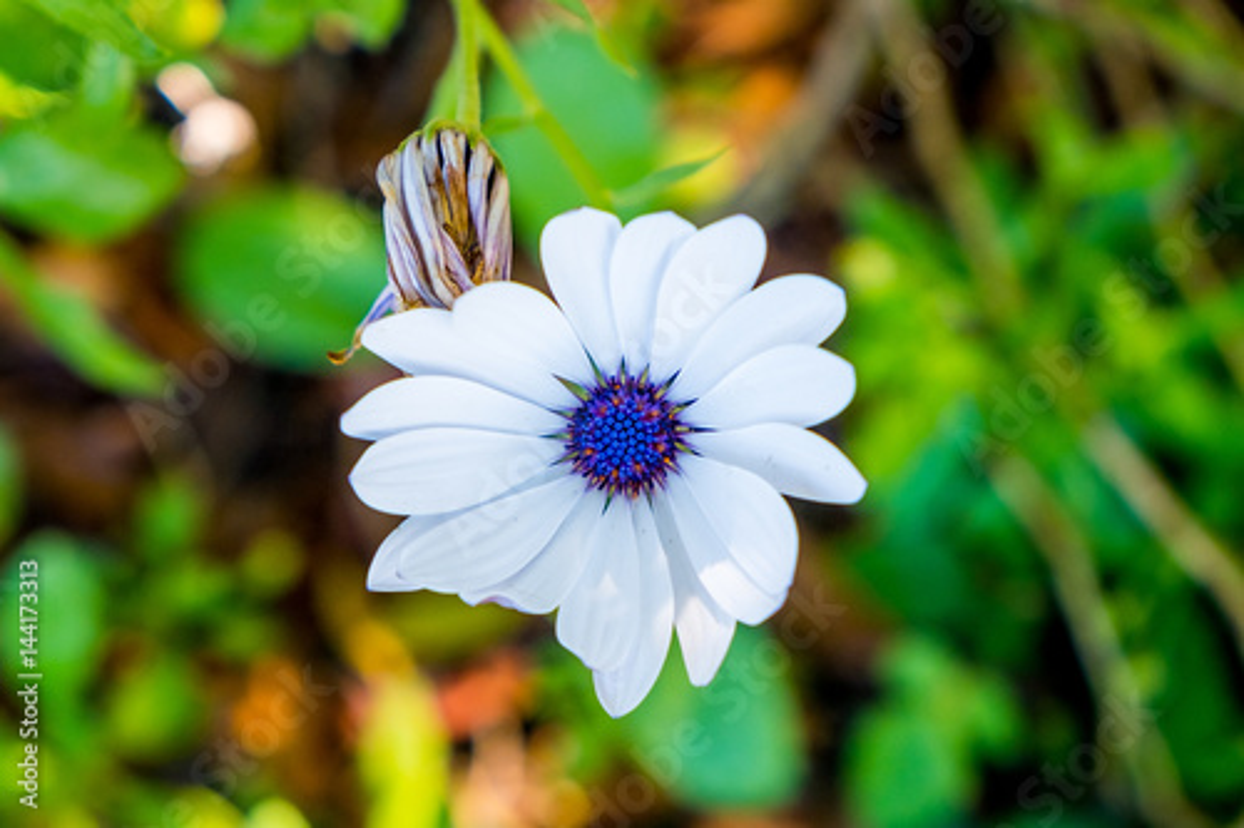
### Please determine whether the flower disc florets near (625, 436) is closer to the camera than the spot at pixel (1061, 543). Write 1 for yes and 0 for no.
1

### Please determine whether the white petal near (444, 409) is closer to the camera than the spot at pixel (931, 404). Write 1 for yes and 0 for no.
1

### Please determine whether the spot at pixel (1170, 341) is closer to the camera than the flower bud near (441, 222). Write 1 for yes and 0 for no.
0

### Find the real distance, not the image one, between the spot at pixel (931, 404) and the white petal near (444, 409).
About 0.126 metres

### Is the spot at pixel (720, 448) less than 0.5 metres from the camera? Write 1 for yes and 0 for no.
1

